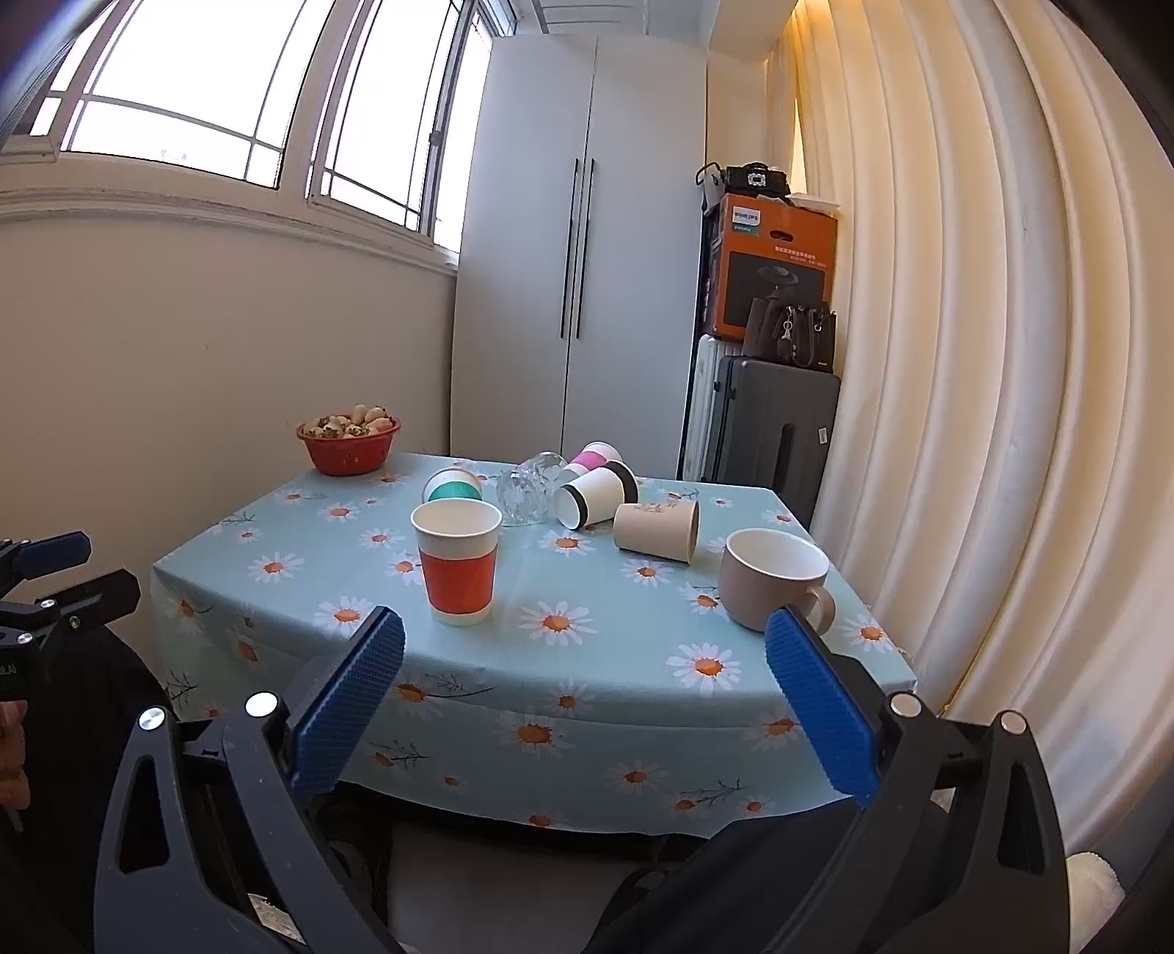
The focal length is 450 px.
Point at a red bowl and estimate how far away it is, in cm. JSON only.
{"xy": [336, 455], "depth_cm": 63.7}
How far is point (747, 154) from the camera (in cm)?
150.3
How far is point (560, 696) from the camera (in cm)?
31.2
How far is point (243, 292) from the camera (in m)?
0.676
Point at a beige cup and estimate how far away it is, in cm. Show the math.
Pixel: (646, 528)
Edges: (614, 521), (697, 533)
Apparent size = sqrt((697 - 614)^2 + (533 - 521)^2) = 84 px
Real size ≈ 9.4 cm
Depth = focal length * real size / apparent size = 450 * 9.4 / 84 = 50.4 cm
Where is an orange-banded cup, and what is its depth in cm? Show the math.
Pixel: (458, 528)
Edges: (456, 497), (456, 625)
Apparent size = 625 - 497 = 128 px
Real size ≈ 11.0 cm
Depth = focal length * real size / apparent size = 450 * 11.0 / 128 = 38.7 cm
